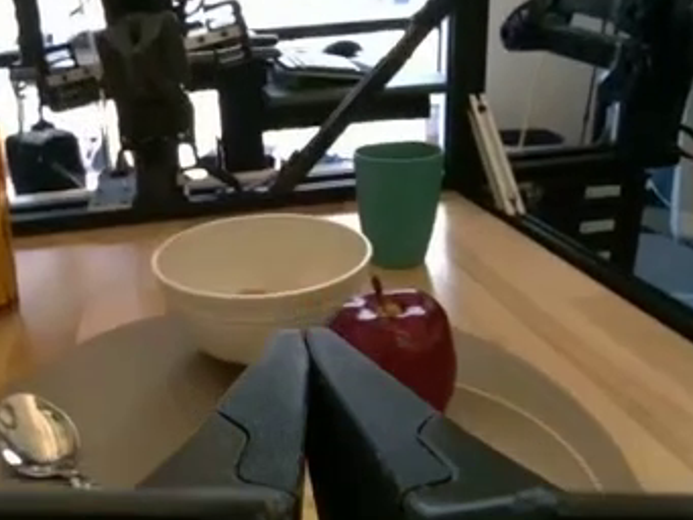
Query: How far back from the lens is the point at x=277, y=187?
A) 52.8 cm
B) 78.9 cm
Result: B) 78.9 cm
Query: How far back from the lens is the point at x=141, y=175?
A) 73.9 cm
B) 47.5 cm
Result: A) 73.9 cm
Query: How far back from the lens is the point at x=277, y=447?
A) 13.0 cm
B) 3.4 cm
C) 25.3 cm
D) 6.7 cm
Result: D) 6.7 cm
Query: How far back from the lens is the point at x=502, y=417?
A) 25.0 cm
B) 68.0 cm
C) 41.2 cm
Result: C) 41.2 cm
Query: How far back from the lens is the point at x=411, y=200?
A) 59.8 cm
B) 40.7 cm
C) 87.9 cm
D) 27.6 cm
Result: A) 59.8 cm
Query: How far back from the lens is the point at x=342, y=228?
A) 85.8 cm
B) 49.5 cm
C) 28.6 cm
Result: B) 49.5 cm
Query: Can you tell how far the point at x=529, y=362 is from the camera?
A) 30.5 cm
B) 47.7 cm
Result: B) 47.7 cm
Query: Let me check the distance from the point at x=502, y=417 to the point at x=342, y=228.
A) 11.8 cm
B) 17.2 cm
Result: B) 17.2 cm
